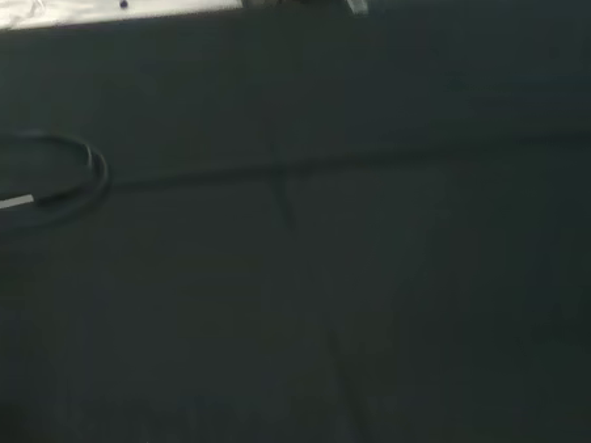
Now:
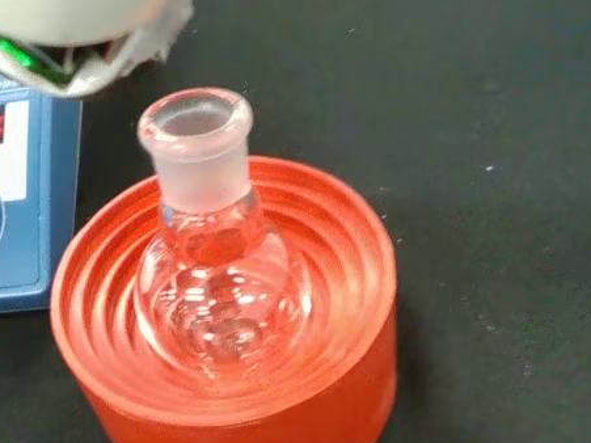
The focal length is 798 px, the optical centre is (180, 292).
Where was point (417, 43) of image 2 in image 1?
[112, 359]
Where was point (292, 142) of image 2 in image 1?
[38, 430]
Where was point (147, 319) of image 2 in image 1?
out of view
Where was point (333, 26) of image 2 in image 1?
[64, 344]
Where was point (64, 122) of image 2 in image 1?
out of view
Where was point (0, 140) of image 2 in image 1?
out of view
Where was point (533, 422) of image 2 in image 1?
out of view
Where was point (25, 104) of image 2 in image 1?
out of view
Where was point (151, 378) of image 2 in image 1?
out of view
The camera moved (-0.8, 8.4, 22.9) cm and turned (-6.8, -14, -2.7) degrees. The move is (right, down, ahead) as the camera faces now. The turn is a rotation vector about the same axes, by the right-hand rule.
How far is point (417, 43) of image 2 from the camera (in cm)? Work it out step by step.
Match in image 1: (112, 359)
Lens distortion: small
With the camera's turn undone = (112, 359) rotated by (6.8, 14, 2.7) degrees = (307, 265)
Disparity in y = 265 - 43 = 222 px
Pixels from centre = 265 - 292 = -27 px
Depth = (focal length × move down - pixels from centre × move ahead) / disparity = (798 × 8.4 - (-27) × 22.9) / 222 = (6703.2 - (-618.3)) / 222 = 7321.5 / 222 = 33.0 cm
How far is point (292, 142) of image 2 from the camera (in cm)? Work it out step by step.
Match in image 1: (38, 430)
Lens distortion: small
With the camera's turn undone = (38, 430) rotated by (6.8, 14, 2.7) degrees = (231, 330)
Disparity in y = 330 - 142 = 188 px
Pixels from centre = 330 - 292 = 38 px
Depth = (focal length × move down - pixels from centre × move ahead) / disparity = (798 × 8.4 - 38 × 22.9) / 188 = (6703.2 - 870.2) / 188 = 5833 / 188 = 31.0 cm
